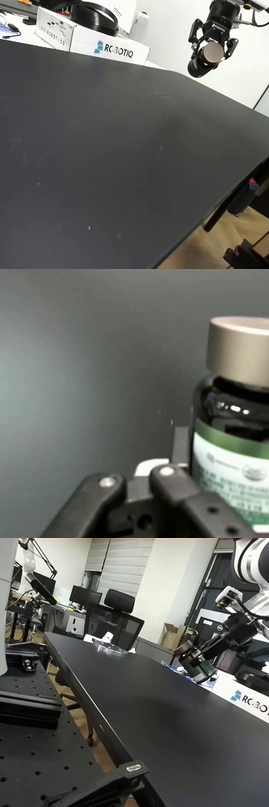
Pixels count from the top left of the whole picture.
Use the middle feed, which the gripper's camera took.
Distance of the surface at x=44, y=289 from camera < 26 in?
yes
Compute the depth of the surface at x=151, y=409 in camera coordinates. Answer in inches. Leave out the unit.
12.0
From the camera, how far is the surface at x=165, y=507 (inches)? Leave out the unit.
4.3
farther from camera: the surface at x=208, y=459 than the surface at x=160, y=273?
no
